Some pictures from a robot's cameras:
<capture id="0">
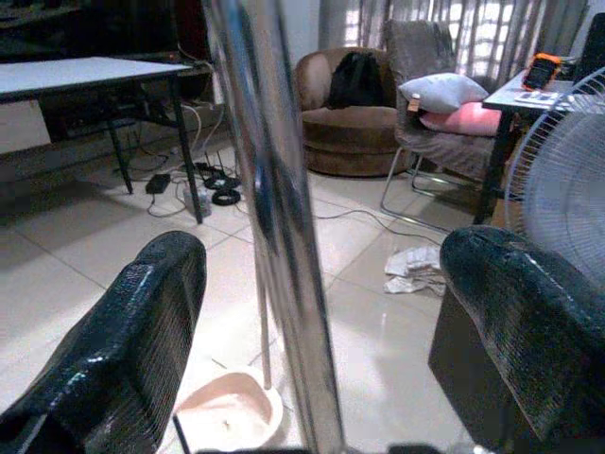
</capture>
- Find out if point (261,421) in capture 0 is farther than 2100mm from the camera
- no
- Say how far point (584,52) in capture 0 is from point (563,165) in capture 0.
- Roughly 521mm.
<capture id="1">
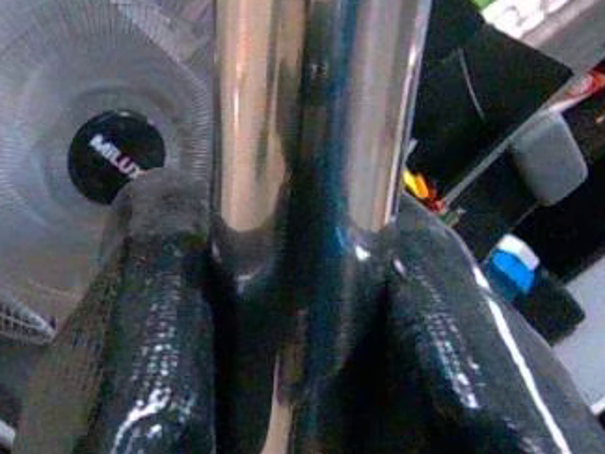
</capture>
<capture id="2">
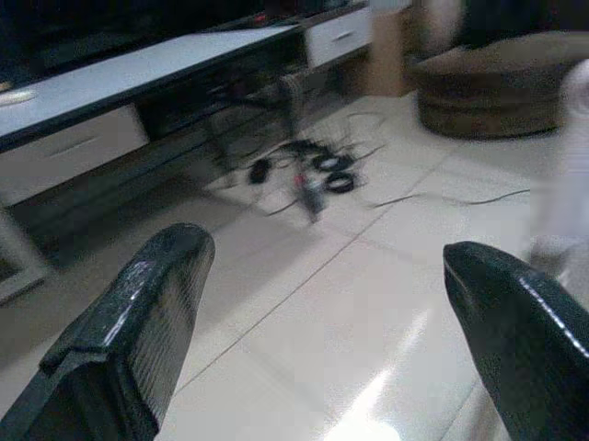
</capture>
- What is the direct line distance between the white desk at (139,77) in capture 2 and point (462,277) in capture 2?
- The distance is about 993mm.
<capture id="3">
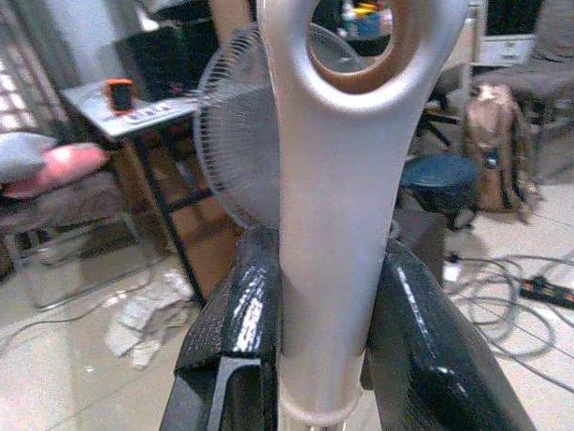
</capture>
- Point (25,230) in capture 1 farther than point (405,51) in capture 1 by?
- Point (25,230) in capture 1 sits 672mm further back.
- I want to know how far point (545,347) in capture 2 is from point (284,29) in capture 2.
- About 1144mm apart.
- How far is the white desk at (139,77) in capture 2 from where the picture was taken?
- Close to 911mm.
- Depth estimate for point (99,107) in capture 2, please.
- 811mm or so.
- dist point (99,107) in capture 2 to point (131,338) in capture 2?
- About 893mm, straight-line.
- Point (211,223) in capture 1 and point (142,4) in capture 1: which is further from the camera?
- I think point (142,4) in capture 1.
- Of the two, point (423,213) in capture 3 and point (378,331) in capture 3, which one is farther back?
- It's point (423,213) in capture 3.
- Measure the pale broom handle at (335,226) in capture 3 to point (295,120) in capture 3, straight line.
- Around 20mm, point to point.
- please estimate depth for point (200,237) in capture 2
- It's roughly 97mm from the lens.
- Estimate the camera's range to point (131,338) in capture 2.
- Maybe 61mm.
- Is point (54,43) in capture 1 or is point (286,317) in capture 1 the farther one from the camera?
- Point (54,43) in capture 1, I'd say.
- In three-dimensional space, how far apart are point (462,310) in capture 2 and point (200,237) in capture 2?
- Estimated: 70mm.
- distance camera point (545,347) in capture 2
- Roughly 65mm.
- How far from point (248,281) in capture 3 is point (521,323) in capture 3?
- About 1159mm.
